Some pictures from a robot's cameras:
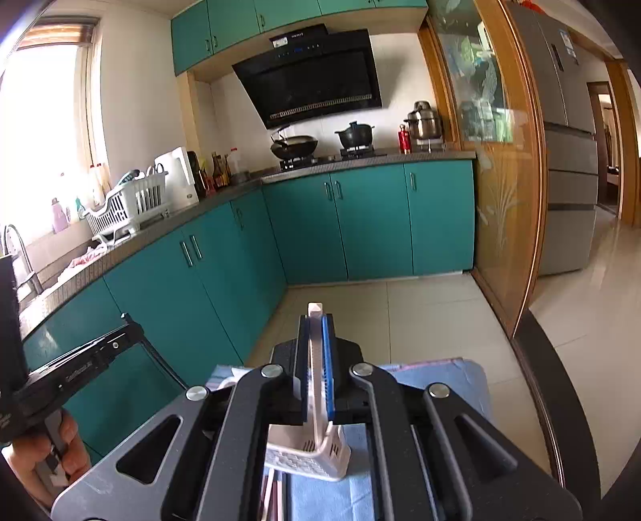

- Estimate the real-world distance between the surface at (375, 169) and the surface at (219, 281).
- 0.97 m
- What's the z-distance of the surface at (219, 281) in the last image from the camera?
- 0.98 m
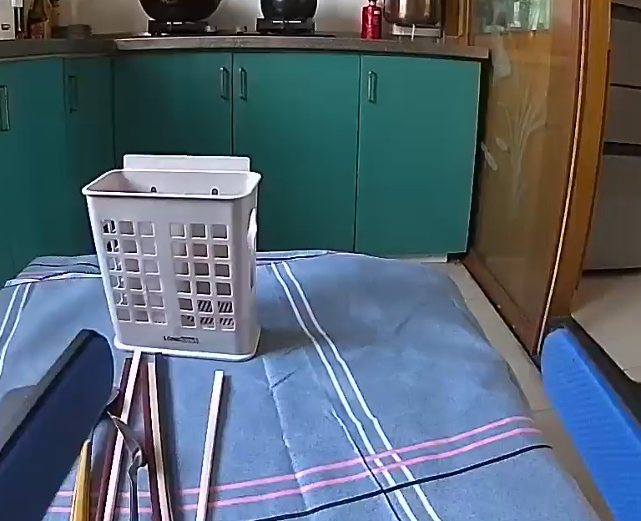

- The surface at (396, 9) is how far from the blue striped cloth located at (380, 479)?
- 1.89 m
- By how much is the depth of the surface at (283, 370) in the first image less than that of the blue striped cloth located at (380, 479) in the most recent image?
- 0.24 m
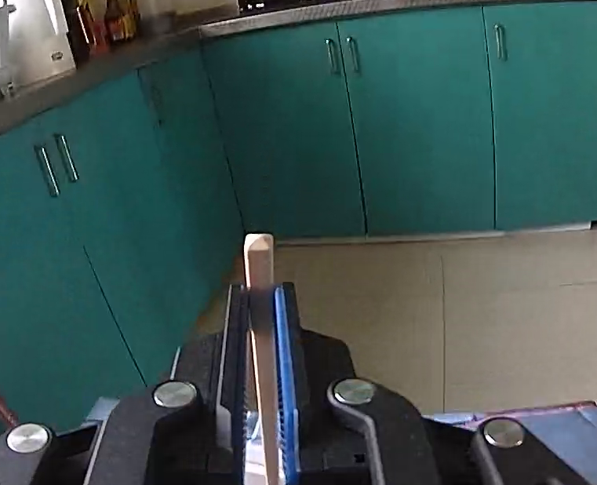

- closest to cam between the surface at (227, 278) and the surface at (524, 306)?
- the surface at (524, 306)
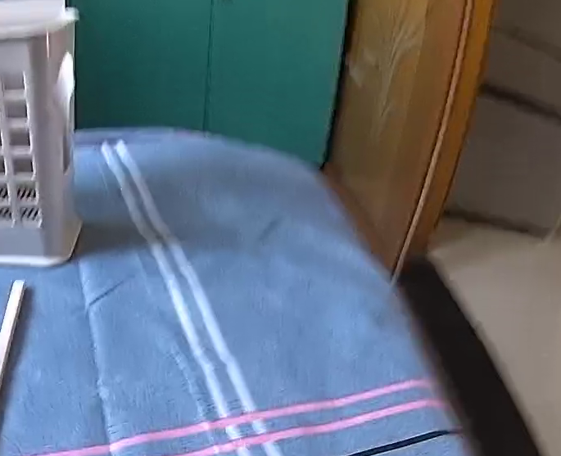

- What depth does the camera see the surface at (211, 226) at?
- 0.37 m
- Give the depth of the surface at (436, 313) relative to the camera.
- 1.25 m
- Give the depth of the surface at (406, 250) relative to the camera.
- 1.24 m
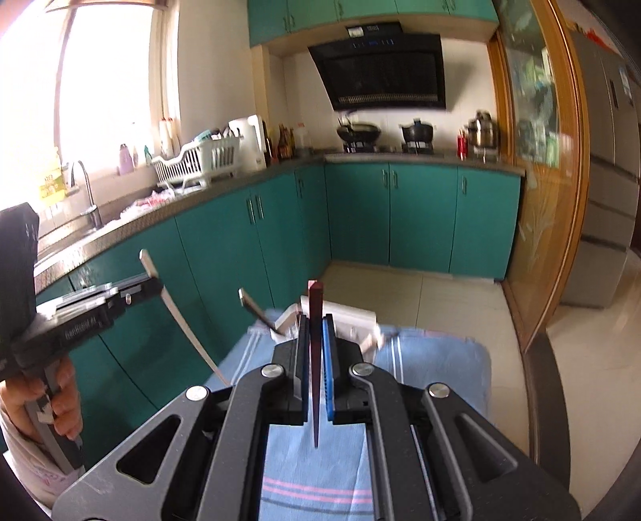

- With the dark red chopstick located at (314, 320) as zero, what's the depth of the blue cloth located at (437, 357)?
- 0.29 m
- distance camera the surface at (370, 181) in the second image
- 1.72 m
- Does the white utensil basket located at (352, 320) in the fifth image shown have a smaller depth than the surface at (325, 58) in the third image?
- yes
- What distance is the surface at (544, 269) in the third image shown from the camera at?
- 1.30 m
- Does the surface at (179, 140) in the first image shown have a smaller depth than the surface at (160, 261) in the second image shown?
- no
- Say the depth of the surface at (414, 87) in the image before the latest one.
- 1.20 m
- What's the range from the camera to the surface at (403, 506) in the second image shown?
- 0.30 m
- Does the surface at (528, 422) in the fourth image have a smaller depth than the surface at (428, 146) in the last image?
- yes
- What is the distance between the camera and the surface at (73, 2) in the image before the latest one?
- 1.31 m
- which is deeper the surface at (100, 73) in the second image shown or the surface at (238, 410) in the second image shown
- the surface at (100, 73) in the second image shown
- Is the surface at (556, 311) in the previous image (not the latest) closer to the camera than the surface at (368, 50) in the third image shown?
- no
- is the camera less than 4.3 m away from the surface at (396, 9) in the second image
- yes
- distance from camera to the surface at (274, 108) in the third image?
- 1.41 m
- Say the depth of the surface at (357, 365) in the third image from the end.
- 1.14 m
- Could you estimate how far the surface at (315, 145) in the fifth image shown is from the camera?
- 1.92 m
